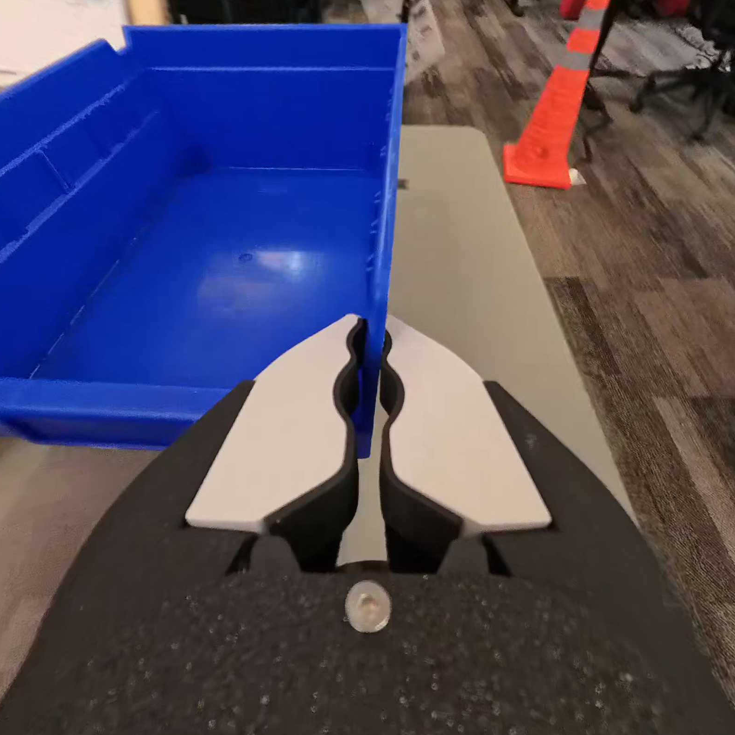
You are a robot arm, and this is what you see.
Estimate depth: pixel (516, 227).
44.0 cm
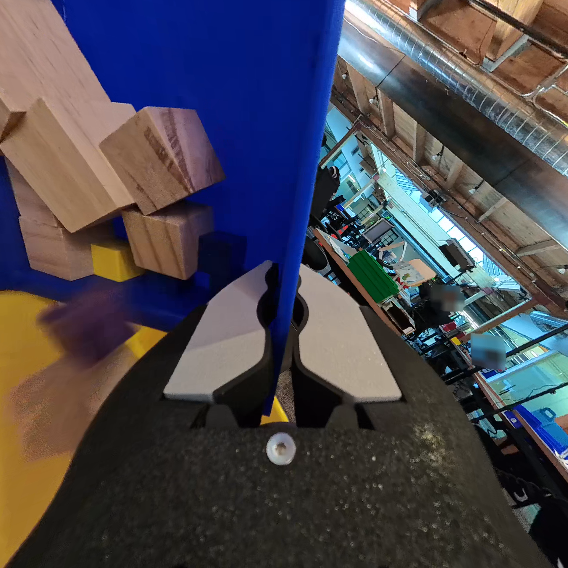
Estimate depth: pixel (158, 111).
11.3 cm
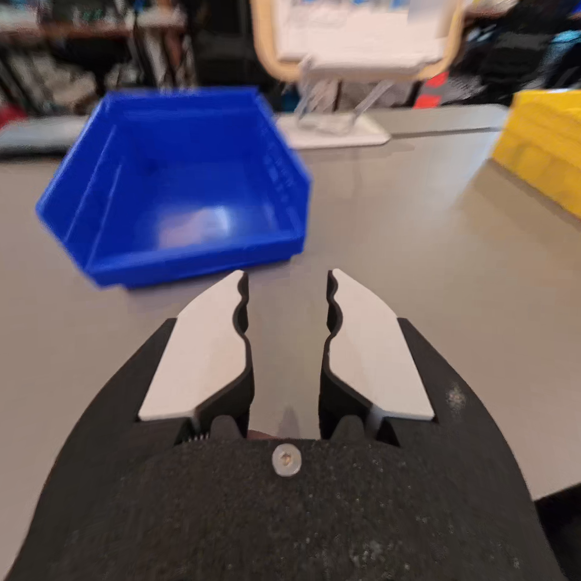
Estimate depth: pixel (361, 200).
38.3 cm
